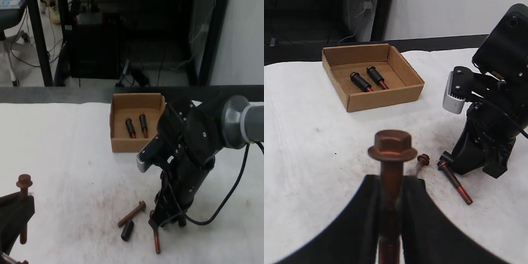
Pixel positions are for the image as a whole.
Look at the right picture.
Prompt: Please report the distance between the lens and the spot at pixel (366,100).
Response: 472 millimeters

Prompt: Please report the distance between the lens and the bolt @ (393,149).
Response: 105 millimeters

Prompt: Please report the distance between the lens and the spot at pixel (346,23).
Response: 1979 millimeters

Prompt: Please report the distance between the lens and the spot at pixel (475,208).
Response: 399 millimeters

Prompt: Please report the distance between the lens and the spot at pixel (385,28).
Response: 1597 millimeters

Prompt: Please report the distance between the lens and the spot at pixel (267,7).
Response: 1955 millimeters

